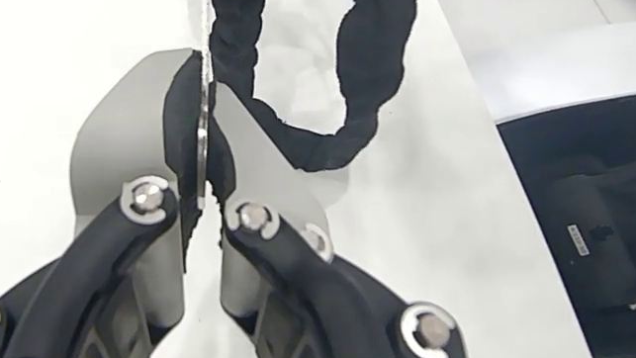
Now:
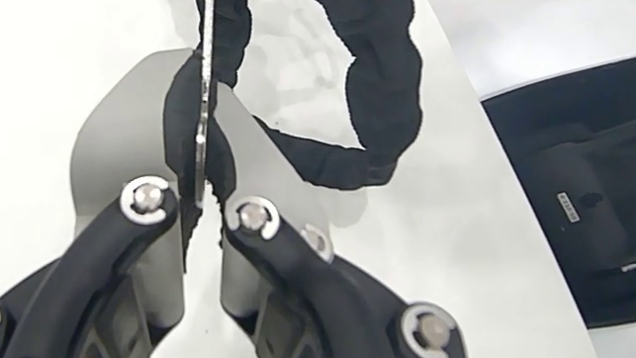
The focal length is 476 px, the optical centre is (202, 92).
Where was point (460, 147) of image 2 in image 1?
[469, 154]
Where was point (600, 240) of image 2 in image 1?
[610, 277]
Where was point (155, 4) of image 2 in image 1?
[175, 1]
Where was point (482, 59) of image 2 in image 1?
[499, 85]
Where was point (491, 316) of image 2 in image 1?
[491, 327]
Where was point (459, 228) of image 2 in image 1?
[464, 237]
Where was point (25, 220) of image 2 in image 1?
[30, 199]
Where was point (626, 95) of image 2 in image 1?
out of view
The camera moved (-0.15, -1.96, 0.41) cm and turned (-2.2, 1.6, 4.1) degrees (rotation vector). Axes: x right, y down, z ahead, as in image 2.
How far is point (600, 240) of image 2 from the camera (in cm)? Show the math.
In image 1: (610, 277)
Lens distortion: too large to triangulate
Depth ~ 59.8 cm
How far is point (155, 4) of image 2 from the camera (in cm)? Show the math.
In image 1: (175, 1)
Lens distortion: small
Corrected for the turn = (175, 1) rotated by (2.2, -1.6, -4.1) degrees = (154, -16)
Shift in y = -16 - 4 = -20 px
Pixels from centre = -16 - 92 = -108 px
Depth = (focal length * move down - pixels from centre * move ahead) / shift = (476 * (-1.96) - (-108) * 0.41) / (-20) = (-932.96 - (-44.28)) / (-20) = -888.68 / (-20) = 44.4 cm
